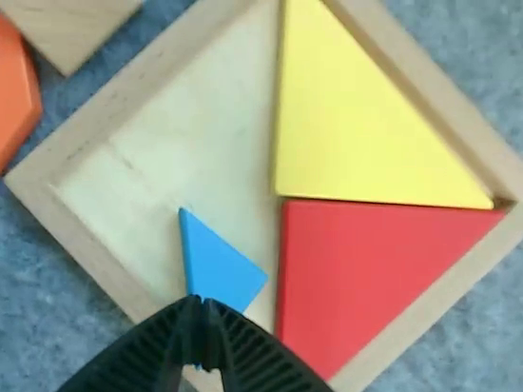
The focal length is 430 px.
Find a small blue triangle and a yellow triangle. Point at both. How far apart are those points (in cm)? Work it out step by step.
Small blue triangle: at (220, 273), depth ≈ 12.6 cm
Yellow triangle: at (355, 142), depth ≈ 12.9 cm
Offset in the image plane ≈ 5.6 cm
Depth offset = 12.9 − 12.6 = 0.3 cm
Total distance = √(offset in the image plane² + depth offset²) = √(5.6² + 0.3²) = 5.6 cm
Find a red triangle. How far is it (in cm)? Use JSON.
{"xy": [357, 261], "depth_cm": 12.9}
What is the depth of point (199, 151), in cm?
13.4
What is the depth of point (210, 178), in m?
0.134
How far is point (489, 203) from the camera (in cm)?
13.1
